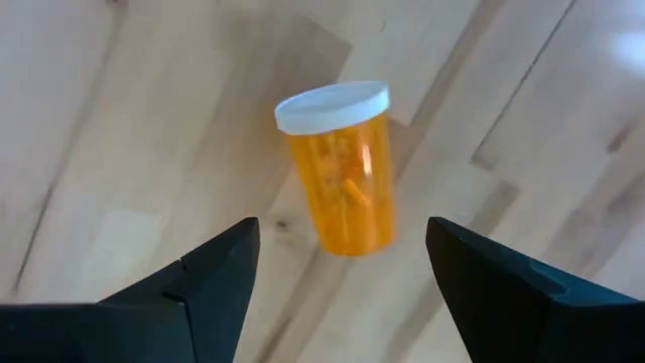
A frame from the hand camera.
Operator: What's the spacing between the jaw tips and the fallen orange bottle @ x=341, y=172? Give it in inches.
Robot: around 1.3in
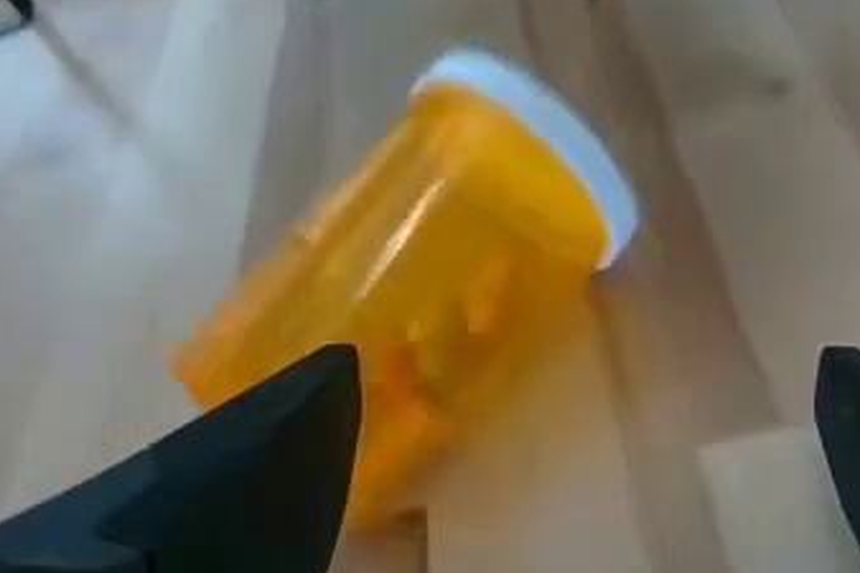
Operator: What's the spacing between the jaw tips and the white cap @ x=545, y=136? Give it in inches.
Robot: around 1.5in
